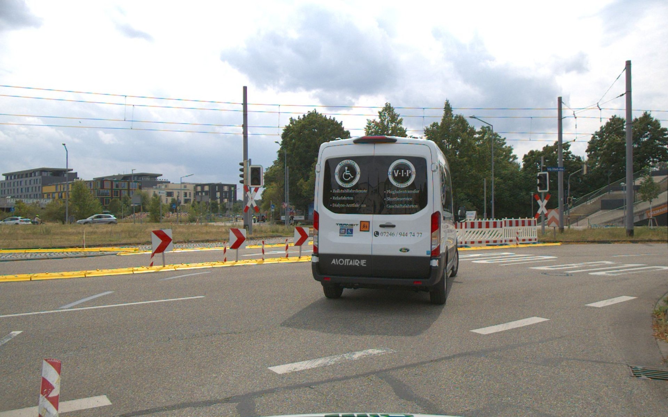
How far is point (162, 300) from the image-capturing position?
8840 millimetres

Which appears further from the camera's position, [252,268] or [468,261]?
[468,261]

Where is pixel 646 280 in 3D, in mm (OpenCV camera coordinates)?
(6549, 1534, 11970)

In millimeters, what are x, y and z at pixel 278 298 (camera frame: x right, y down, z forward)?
(-997, 1456, 9199)

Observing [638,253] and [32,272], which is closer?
[32,272]

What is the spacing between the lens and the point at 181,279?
11.2 metres

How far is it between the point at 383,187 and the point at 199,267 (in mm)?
6896

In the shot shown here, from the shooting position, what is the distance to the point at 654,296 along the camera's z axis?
9.68m

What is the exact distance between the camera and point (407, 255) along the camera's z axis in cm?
788

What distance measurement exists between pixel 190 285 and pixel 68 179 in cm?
7068

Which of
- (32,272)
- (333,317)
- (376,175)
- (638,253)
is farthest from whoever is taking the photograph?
(638,253)

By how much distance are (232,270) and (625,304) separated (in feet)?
26.3

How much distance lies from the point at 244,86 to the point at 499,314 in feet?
96.6

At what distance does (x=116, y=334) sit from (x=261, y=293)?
10.9 feet

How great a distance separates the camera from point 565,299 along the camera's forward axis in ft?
30.4

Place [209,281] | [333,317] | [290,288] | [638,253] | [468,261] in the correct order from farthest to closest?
[638,253] > [468,261] > [209,281] > [290,288] > [333,317]

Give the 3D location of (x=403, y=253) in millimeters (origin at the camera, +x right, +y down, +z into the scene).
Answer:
(898, 655, 7919)

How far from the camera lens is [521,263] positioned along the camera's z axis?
1536 centimetres

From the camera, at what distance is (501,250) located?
19956 millimetres

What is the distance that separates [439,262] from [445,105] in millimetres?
52909

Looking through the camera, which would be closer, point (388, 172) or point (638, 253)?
point (388, 172)

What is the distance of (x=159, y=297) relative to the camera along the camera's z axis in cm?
909

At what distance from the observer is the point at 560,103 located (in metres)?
37.0
